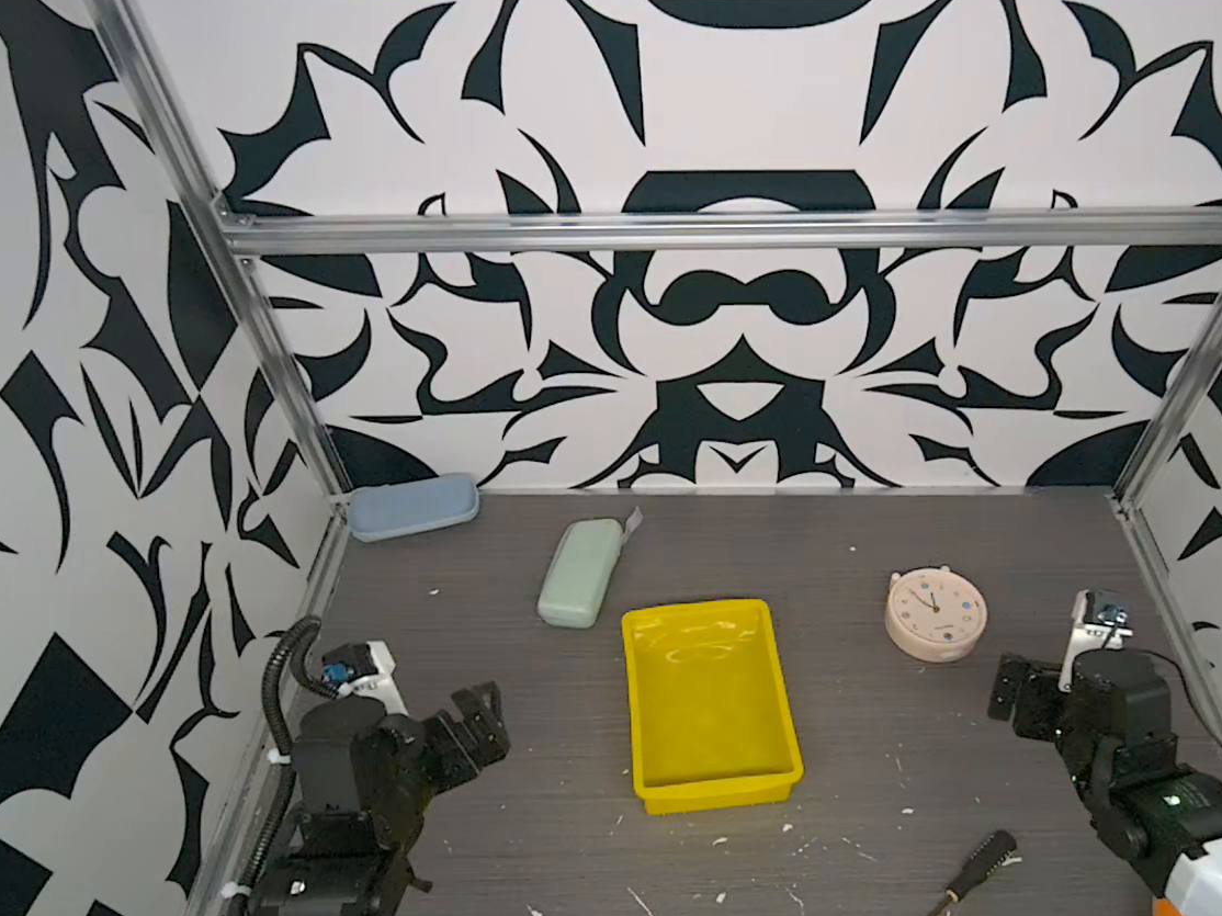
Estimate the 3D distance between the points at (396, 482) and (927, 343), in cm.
77.8
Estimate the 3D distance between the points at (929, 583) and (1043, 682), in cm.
38.1
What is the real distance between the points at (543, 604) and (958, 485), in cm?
65.7
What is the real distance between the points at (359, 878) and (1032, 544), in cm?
101.3
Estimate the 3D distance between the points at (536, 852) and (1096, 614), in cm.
61.0
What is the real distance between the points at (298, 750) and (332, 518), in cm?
82.7
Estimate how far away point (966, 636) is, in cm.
103.5
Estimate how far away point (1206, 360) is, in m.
1.08
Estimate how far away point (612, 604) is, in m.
1.09
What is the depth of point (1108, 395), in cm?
114.8
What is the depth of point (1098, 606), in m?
0.70
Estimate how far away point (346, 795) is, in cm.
55.6
